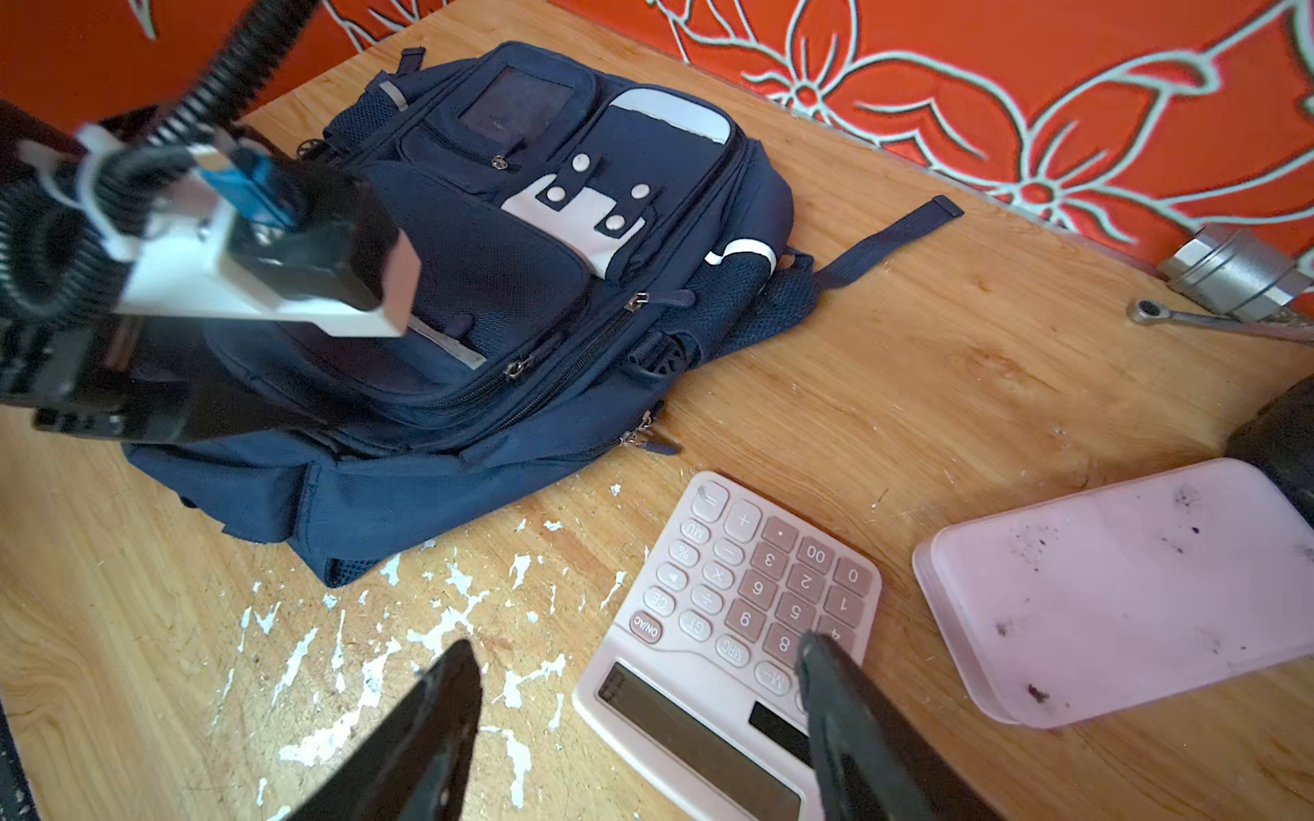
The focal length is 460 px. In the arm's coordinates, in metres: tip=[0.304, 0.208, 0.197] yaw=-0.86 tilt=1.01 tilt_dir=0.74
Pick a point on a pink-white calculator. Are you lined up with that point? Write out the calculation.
Pink-white calculator: pixel (686, 694)
Spot straight below the gripper: (653, 676)
Error right in the image ≈ 0.016 m
Error up in the image ≈ -0.007 m
Image right, in the arm's axes = (cos(yaw), sin(yaw)) = (cos(-0.86), sin(-0.86)) = (0.652, -0.758)
Image up, in the arm's axes = (-sin(yaw), cos(yaw)) = (0.758, 0.652)
Move = error right × image right + error up × image up = 0.016 × (0.652, -0.758) + (-0.007) × (0.758, 0.652) = (0.005, -0.017) m
New position = tip + move = (0.304, 0.208) + (0.005, -0.017) = (0.309, 0.191) m
Length of the move = √(0.005² + (-0.017)²) = 0.018 m
Lined up (within 0.02 m)? 0.018 < 0.02, so yes
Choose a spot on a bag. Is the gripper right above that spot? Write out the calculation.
Bag: pixel (590, 206)
Spot straight below the gripper: (653, 676)
Error right in the image ≈ -0.040 m
Error up in the image ≈ 0.293 m
Image right, in the arm's axes = (cos(yaw), sin(yaw)) = (cos(-0.86), sin(-0.86)) = (0.652, -0.758)
Image up, in the arm's axes = (-sin(yaw), cos(yaw)) = (0.758, 0.652)
Move = error right × image right + error up × image up = -0.040 × (0.652, -0.758) + 0.293 × (0.758, 0.652) = (0.196, 0.221) m
New position = tip + move = (0.304, 0.208) + (0.196, 0.221) = (0.500, 0.429) m
Length of the move = √(0.196² + 0.221²) = 0.295 m
Lined up (within 0.02 m)? 0.295 ≥ 0.02, so no
